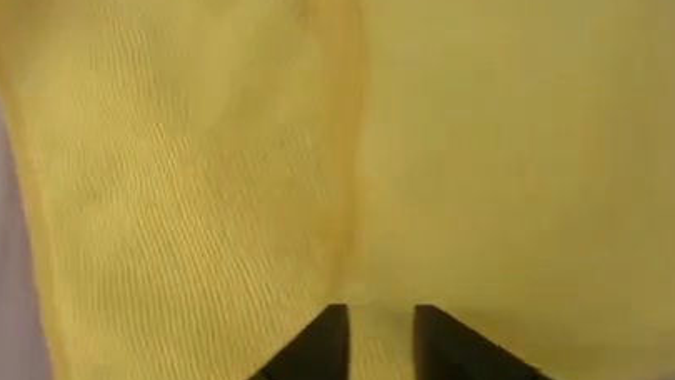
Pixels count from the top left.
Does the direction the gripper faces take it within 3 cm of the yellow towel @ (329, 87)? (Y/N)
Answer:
N.
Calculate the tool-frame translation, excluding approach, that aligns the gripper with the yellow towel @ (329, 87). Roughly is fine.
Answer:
Left: 1 cm, up: 5 cm.
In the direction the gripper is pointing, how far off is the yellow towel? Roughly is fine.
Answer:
Around 5 cm.
